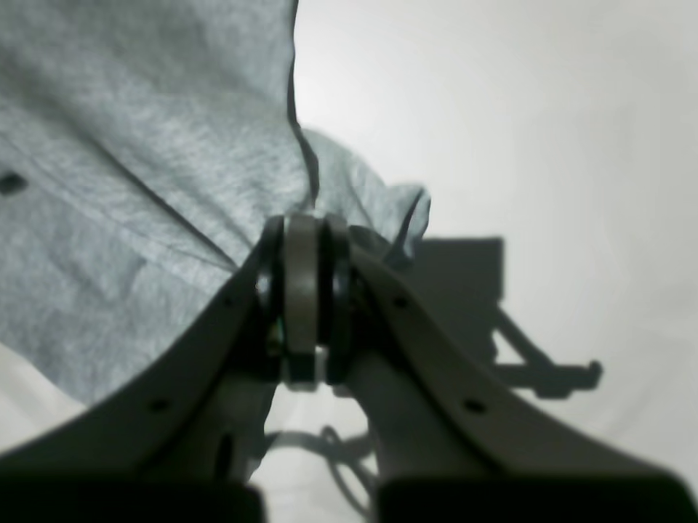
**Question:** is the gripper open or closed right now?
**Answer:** mostly closed

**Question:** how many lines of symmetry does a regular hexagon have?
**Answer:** a regular hexagon has six lines of symmetry.

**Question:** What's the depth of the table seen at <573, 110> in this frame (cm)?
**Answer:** 19.6

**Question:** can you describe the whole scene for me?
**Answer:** a dark gripper reaches in from the bottom of the view toward a piece of grey heathered fabric with folds in it. the fabric lies on a plain, pale surface, and the gripper casts a strong dark shadow to the right.

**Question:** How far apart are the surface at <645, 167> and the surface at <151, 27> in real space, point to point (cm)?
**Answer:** 24.8

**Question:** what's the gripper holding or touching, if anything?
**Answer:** it looks like it's pinching part of a grey heathered fabric.

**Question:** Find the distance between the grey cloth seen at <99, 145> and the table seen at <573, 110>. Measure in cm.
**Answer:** 23.5

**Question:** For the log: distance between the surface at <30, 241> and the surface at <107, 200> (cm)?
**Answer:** 5.9

